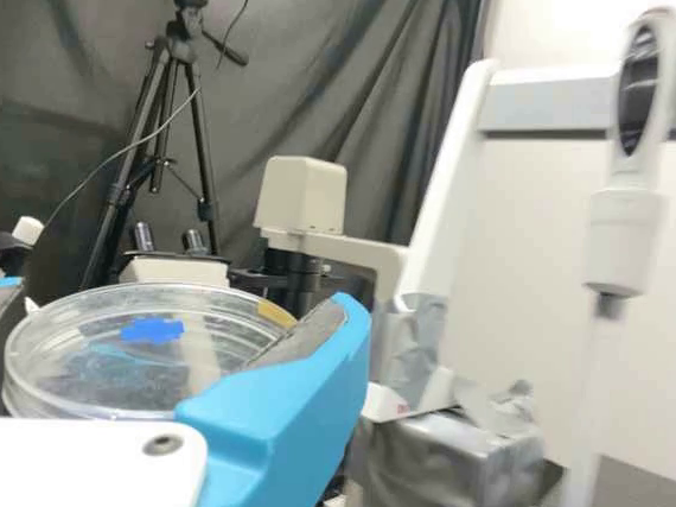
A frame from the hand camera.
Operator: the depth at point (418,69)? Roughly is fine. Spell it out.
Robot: one thousand three hundred twenty millimetres
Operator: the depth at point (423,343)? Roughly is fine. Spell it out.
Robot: three hundred seventy-one millimetres
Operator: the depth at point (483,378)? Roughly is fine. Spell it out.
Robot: one thousand one hundred sixty-one millimetres
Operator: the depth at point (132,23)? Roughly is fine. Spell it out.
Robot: eight hundred seventy-nine millimetres
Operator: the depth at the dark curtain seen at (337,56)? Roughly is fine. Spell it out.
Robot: one thousand one hundred eighty-eight millimetres
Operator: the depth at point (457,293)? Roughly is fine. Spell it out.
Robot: one thousand two hundred nineteen millimetres
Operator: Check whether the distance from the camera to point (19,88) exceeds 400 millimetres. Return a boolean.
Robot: true
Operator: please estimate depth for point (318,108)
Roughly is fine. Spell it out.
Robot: one thousand one hundred eighty-five millimetres
